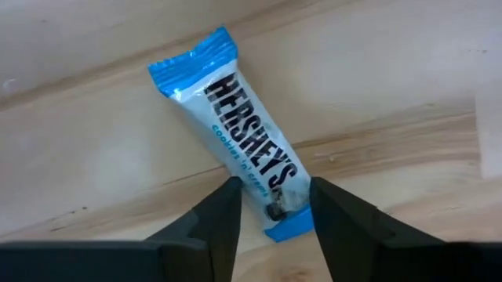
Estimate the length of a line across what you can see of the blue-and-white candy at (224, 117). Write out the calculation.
Real span ~ 8.8 cm
Edges: (188, 52), (292, 237)
Span in pixels = sqrt((292 - 188)**2 + (237 - 52)**2) = 212 px
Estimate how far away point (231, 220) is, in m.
0.081
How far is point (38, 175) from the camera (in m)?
0.115
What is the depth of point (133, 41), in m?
0.101
